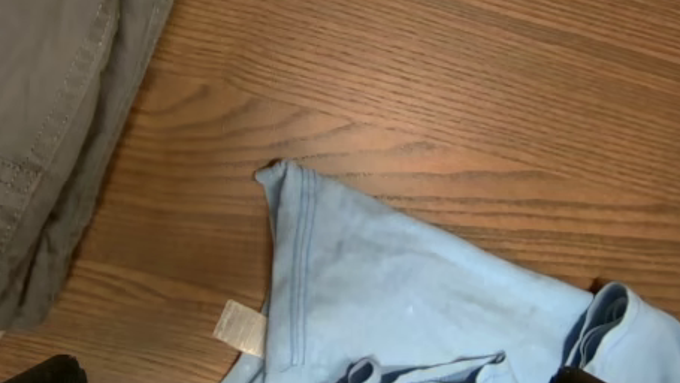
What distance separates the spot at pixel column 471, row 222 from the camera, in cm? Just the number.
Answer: 32.8
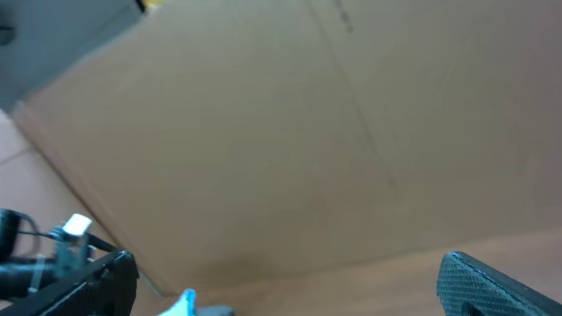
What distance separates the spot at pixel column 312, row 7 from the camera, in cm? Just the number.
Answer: 61.7
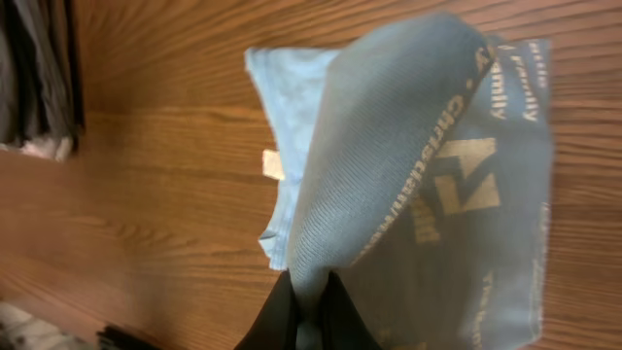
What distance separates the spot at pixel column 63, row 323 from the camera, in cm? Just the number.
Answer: 63.3
